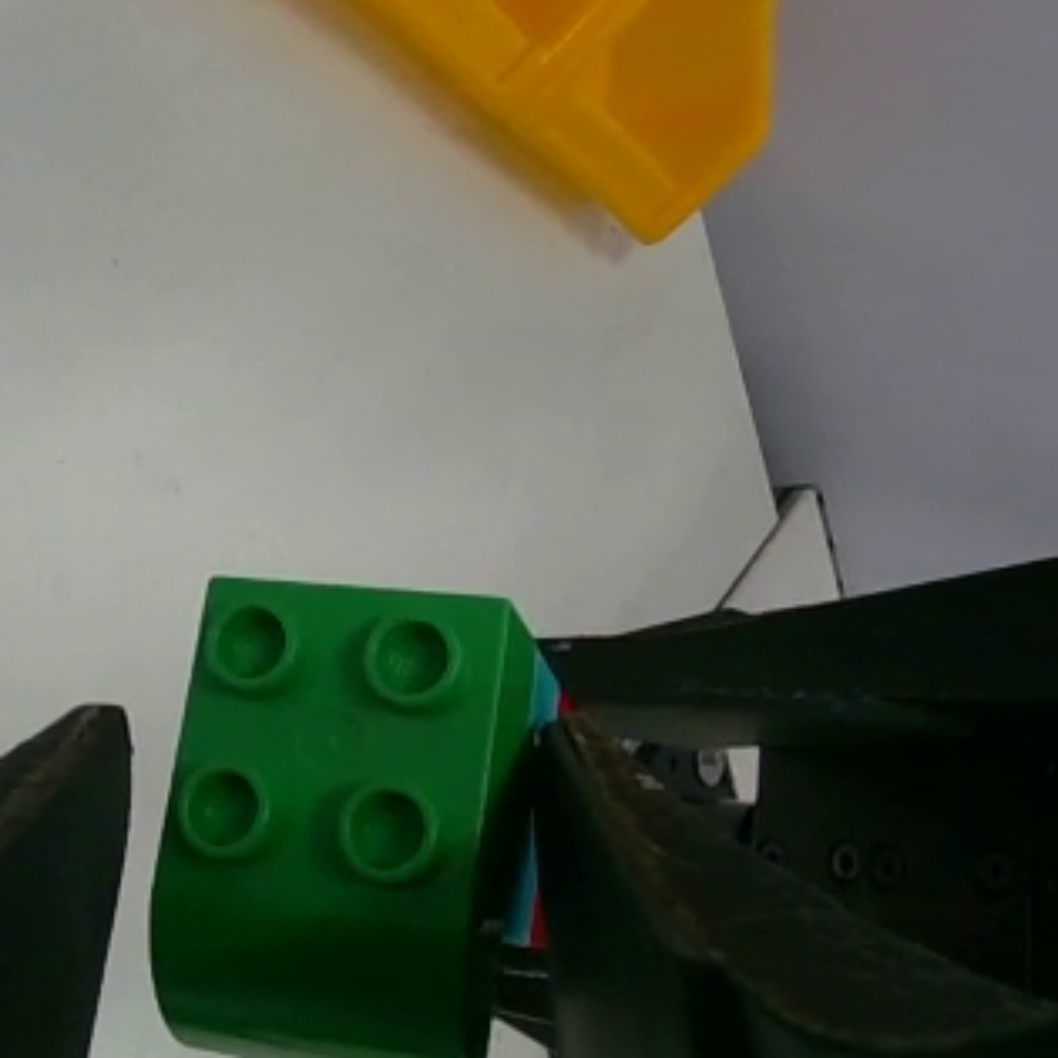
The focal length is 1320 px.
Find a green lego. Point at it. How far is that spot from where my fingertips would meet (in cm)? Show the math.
Where the fingertips would meet: at (324, 737), depth ~ 14.9 cm
Green lego: at (344, 827), depth ~ 12.0 cm
Forward = object depth - fingertip depth = 12.0 - 14.9 = -2.9 cm
Right of the fingertips ~ 0.3 cm
Down from the fingertips ~ 0.5 cm
Distance = sqrt(forward**2 + right**2 + down**2) = sqrt((-2.9)**2 + 0.3**2 + 0.5**2) = 3.0 cm
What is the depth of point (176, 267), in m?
0.402
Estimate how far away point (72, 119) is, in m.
0.373
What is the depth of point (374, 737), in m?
0.123
